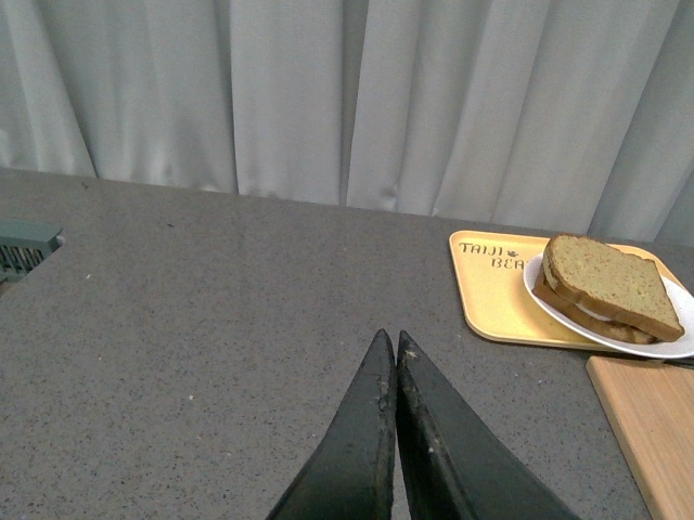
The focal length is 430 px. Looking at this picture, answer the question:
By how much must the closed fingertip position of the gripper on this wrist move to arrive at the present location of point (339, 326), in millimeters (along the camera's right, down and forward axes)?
(-18, 50, 387)

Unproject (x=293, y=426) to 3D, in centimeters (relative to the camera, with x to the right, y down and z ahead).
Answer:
(-4.7, 14.1, 37.9)

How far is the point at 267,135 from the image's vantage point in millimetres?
671

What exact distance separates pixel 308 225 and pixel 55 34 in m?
0.463

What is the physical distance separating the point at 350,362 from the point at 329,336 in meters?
0.044

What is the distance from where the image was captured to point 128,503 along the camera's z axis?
1.040ft

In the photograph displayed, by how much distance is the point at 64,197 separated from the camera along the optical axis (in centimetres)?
69.2

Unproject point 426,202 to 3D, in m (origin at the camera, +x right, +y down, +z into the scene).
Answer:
(0.131, -0.105, 0.709)

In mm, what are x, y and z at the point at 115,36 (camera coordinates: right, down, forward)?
(-335, -333, 621)

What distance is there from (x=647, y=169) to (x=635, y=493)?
1.610 ft

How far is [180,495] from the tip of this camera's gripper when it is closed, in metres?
0.302

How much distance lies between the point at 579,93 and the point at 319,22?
0.363 metres

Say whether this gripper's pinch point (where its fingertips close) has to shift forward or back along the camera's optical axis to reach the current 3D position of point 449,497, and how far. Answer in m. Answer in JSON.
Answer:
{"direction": "back", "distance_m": 0.041}

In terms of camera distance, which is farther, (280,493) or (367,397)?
(280,493)

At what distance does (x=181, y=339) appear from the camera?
0.457m

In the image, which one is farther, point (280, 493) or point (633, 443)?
point (633, 443)

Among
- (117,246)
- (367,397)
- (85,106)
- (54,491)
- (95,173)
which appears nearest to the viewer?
(367,397)

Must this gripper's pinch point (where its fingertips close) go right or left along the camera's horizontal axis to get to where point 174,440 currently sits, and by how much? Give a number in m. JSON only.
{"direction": "left", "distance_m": 0.155}

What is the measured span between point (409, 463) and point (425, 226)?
0.632 m

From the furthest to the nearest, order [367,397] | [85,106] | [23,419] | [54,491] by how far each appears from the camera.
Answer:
[85,106] → [23,419] → [54,491] → [367,397]

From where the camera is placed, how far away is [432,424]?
0.227ft

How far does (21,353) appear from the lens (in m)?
0.427

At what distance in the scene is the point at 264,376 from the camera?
42.3 cm

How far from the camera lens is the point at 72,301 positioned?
1.622ft

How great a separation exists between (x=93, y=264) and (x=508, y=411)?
0.520 metres

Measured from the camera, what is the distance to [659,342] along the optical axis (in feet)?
1.517

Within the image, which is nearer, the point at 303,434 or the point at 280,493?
the point at 280,493
